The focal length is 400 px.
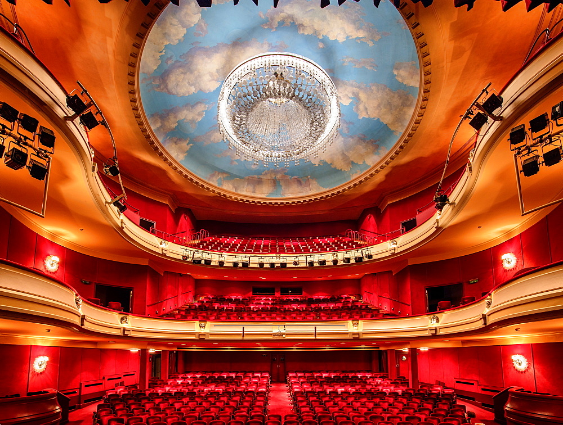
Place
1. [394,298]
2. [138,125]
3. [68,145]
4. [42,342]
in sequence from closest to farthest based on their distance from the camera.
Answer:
1. [68,145]
2. [42,342]
3. [138,125]
4. [394,298]

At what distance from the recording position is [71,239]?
13.5 metres

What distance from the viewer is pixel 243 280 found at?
21906mm

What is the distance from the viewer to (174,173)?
16953mm

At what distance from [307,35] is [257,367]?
14.4m

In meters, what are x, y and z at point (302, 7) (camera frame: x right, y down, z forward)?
(0.65, -6.38, 12.34)

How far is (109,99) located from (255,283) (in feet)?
42.5

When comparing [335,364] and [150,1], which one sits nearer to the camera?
[150,1]

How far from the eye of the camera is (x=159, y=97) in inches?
539

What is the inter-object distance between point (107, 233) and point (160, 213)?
569 centimetres

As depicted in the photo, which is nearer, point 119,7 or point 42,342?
point 119,7

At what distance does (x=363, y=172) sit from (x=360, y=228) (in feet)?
18.4

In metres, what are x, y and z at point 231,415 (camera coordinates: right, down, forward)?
(-1.07, 4.29, 8.41)

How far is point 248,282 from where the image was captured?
2198 cm

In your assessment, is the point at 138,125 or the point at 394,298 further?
the point at 394,298

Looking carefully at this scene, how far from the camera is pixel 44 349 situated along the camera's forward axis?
11.8 meters

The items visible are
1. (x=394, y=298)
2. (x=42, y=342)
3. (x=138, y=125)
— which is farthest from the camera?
(x=394, y=298)

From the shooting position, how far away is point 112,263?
1580cm

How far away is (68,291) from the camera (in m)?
8.72

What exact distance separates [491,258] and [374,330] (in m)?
4.78

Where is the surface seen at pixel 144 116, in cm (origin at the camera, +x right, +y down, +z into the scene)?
(-451, -317, 1315)

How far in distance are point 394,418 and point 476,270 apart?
818 cm

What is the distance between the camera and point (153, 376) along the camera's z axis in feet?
54.9
